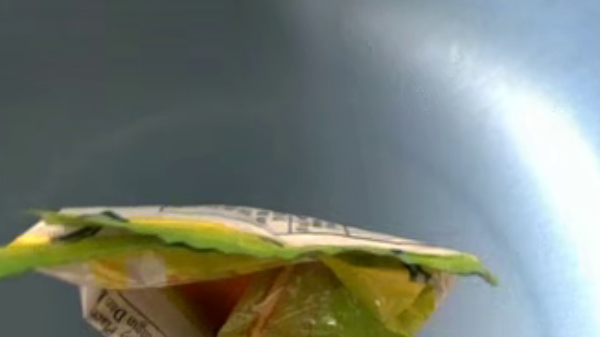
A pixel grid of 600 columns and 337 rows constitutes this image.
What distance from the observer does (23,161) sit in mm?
106

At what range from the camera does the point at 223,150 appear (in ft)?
0.375

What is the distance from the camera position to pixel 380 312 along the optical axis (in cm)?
9.8

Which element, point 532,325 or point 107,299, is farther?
point 532,325

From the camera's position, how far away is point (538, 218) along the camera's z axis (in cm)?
11.3

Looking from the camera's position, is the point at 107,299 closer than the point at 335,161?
Yes

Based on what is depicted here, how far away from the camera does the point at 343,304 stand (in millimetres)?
96

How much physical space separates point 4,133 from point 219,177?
0.134ft

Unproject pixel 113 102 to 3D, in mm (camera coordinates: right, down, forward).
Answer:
(-35, -12, 110)

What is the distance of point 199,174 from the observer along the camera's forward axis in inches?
4.46

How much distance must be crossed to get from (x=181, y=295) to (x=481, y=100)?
6.4cm

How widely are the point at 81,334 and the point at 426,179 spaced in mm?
70

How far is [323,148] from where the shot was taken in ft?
0.377

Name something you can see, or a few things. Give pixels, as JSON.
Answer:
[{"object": "green-yellow snack wrapper", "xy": [242, 266]}]

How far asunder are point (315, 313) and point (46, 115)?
6.1 centimetres

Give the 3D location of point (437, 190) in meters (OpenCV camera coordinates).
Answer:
(0.024, 0.004, 0.112)

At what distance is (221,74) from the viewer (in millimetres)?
112
